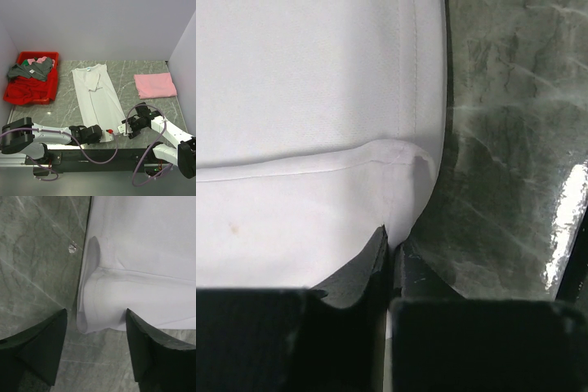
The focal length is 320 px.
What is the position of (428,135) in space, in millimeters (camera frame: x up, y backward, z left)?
(27, -139, -16)

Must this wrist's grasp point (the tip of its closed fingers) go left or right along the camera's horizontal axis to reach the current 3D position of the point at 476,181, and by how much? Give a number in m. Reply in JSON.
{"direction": "right", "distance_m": 0.036}

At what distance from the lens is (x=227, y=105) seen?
178mm

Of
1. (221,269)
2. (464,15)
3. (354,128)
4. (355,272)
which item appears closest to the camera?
(355,272)

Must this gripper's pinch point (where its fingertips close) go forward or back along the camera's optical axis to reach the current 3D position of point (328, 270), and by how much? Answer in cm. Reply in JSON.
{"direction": "forward", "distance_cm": 3.0}

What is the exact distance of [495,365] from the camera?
0.03 meters

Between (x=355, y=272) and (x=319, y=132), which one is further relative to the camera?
(x=319, y=132)

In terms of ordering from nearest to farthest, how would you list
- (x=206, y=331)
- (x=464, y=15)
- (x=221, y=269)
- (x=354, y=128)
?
(x=206, y=331) → (x=464, y=15) → (x=354, y=128) → (x=221, y=269)

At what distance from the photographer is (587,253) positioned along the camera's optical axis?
0.13 meters

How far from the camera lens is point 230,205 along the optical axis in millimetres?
194

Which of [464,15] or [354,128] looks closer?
[464,15]

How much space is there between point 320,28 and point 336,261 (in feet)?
0.38

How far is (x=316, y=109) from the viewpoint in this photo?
0.517 feet

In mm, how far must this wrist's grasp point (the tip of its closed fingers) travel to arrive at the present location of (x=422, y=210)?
18

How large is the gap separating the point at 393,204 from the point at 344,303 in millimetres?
80

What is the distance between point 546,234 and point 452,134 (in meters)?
0.06

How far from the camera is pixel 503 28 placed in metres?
0.12

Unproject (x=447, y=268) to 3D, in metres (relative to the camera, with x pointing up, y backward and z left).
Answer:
(-0.036, -0.156, -0.028)

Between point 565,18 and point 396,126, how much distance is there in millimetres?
77

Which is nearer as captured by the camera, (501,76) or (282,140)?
(501,76)

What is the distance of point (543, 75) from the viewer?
0.12 m

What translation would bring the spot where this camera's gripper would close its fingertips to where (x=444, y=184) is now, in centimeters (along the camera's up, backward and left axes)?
(2.4, 0.3, -2.3)

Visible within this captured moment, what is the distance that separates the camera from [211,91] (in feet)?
0.59

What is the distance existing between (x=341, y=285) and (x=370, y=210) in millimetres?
78

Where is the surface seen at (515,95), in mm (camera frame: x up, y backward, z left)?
(40, -125, -50)

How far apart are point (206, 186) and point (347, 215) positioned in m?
0.10

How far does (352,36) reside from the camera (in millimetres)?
143
